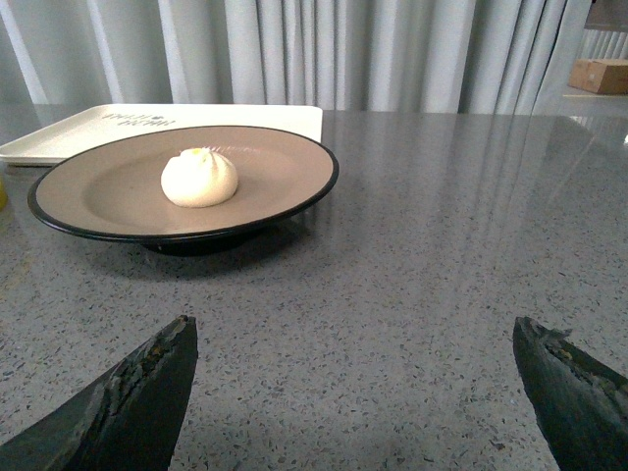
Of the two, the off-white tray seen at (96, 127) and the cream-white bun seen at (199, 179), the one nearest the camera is the cream-white bun.
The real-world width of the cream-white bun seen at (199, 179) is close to 5.7 cm.
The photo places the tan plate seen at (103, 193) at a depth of 31.1 cm.
